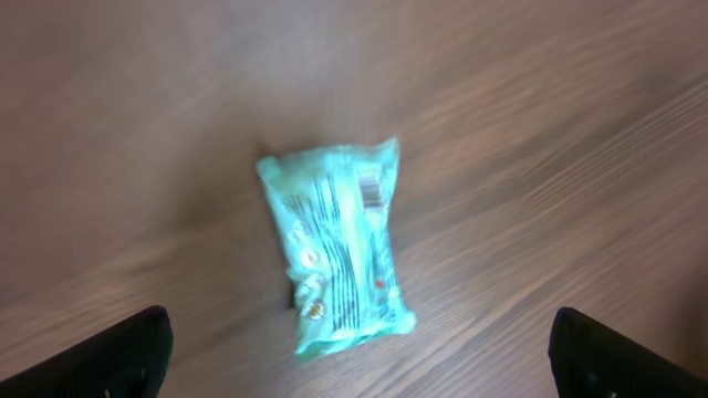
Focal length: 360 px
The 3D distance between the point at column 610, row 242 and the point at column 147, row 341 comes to 322 millimeters.
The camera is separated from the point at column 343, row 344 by 228 millimeters.
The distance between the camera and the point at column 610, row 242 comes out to 285 millimeters.
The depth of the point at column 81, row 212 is 207 millimeters.
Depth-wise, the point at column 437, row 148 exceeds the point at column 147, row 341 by 155 millimeters.
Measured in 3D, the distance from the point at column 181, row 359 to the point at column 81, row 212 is 113 millimeters.
